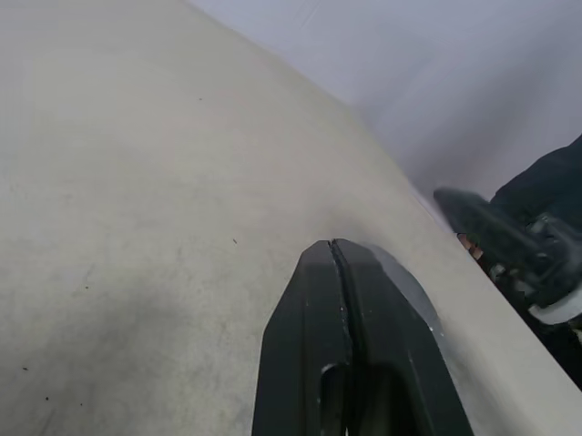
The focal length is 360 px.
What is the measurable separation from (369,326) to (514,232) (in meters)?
0.207

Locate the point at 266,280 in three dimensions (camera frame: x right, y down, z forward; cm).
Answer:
(-1.4, 3.7, 20.9)

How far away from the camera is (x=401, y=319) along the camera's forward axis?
0.065m

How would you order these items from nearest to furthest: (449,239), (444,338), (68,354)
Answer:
(68,354)
(444,338)
(449,239)

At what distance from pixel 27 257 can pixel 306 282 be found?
0.120 metres

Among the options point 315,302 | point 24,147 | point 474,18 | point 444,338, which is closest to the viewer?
point 315,302

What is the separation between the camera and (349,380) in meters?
0.060

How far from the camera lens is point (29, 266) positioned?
13.3 cm

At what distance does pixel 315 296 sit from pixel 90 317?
0.105 meters

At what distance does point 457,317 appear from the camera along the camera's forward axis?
0.348 metres

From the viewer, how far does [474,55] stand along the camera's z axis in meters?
0.825

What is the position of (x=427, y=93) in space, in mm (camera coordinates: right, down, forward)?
(328, -300, 858)

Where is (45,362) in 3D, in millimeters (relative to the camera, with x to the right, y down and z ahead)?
(-80, 47, 115)

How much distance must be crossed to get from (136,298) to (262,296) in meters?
0.069

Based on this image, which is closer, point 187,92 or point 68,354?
point 68,354

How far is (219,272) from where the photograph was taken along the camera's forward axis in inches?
7.51

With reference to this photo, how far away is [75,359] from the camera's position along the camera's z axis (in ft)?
0.396

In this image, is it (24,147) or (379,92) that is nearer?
(24,147)

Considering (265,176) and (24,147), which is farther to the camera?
(265,176)

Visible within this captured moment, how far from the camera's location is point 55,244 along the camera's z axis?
14.5cm

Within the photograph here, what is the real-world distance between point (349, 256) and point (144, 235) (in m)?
0.129

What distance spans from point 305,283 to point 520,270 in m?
0.212

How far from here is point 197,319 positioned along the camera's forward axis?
16.1cm
